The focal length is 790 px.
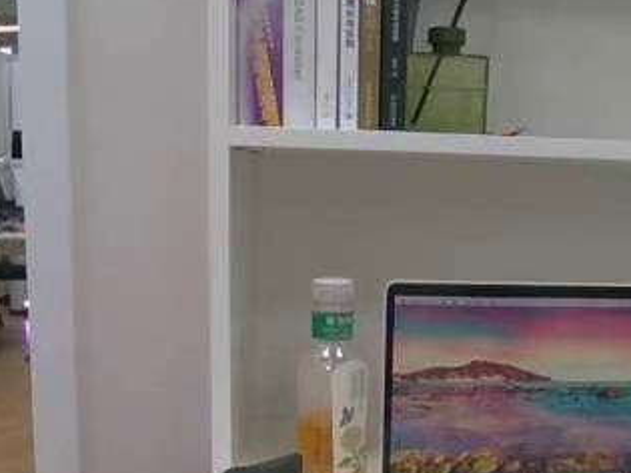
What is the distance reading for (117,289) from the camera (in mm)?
1007

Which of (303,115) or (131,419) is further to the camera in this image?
(131,419)

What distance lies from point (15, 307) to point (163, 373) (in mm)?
4982

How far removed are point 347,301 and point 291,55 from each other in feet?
0.798

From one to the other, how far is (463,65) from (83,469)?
674mm

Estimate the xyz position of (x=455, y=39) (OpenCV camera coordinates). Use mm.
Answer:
(149, -208, 838)

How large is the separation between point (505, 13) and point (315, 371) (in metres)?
0.501

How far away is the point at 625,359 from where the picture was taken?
673 mm

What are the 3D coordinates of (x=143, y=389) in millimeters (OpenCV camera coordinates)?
(-211, 192, 1017)

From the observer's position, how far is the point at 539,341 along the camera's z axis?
2.211 feet

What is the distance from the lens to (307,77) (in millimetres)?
786

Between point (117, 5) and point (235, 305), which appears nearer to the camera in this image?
point (235, 305)

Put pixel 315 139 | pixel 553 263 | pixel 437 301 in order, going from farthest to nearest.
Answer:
pixel 553 263 > pixel 315 139 > pixel 437 301

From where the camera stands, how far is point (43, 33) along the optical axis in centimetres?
97.3

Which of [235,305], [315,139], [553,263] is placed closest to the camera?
[315,139]

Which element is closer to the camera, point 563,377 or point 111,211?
point 563,377

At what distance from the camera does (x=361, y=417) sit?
0.772 m

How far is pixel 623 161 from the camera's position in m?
0.735

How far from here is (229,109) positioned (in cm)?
74.0

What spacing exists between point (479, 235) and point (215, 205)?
0.378 metres

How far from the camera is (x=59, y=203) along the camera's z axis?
0.989 m

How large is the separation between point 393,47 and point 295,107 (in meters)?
0.111

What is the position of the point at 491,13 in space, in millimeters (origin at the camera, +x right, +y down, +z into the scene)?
(214, -271, 955)
